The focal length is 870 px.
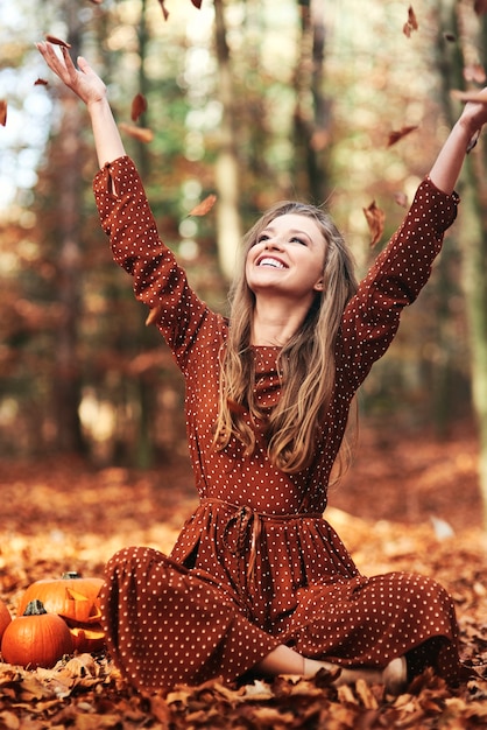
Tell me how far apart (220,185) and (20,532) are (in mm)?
5237

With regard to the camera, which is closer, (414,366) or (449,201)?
(449,201)

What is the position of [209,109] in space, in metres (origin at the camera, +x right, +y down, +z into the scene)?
(-0.72, -5.33, 18.06)

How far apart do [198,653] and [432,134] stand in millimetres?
15584

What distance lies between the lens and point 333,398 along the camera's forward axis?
3.40 metres

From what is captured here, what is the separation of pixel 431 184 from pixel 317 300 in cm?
69

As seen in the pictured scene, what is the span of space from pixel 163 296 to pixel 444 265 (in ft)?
51.9

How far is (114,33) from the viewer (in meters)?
15.1

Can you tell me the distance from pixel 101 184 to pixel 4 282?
43.6 feet

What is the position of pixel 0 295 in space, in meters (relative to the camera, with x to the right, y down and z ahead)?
(-4.28, -1.22, 15.26)

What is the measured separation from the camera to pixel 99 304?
675 inches

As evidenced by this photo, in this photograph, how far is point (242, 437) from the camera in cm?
327

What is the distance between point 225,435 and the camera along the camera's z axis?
3262 millimetres

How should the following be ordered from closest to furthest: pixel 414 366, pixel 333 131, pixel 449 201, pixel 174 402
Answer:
pixel 449 201 < pixel 333 131 < pixel 174 402 < pixel 414 366

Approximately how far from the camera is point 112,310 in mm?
15875

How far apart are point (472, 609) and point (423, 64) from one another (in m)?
11.4

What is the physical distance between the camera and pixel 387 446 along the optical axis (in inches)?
771

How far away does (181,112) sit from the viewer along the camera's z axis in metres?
18.2

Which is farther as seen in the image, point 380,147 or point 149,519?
point 380,147

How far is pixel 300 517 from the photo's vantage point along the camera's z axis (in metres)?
3.27

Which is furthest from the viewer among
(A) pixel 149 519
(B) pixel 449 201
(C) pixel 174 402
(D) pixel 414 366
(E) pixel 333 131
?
(D) pixel 414 366

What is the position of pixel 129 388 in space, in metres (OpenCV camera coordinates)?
(-2.34, 0.49, 17.84)
